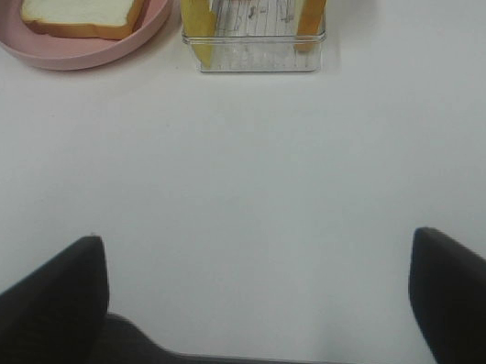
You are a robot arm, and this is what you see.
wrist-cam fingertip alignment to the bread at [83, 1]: left 172mm; up 39mm
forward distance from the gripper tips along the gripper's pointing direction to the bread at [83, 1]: 414mm
